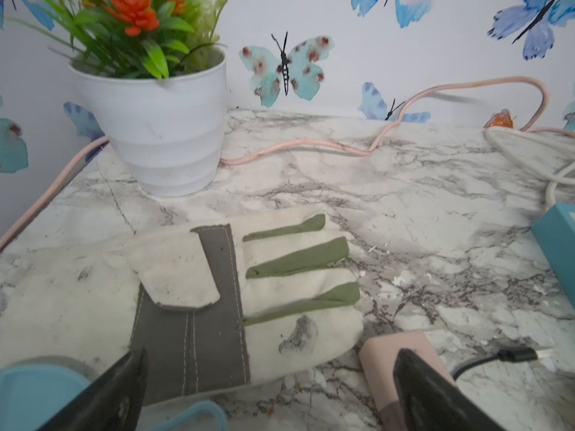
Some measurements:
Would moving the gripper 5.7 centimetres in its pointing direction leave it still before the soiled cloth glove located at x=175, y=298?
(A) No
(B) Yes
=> B
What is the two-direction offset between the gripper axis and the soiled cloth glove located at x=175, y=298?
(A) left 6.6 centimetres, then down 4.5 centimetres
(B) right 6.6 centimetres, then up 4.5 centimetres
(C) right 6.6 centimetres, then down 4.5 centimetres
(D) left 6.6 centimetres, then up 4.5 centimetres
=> A
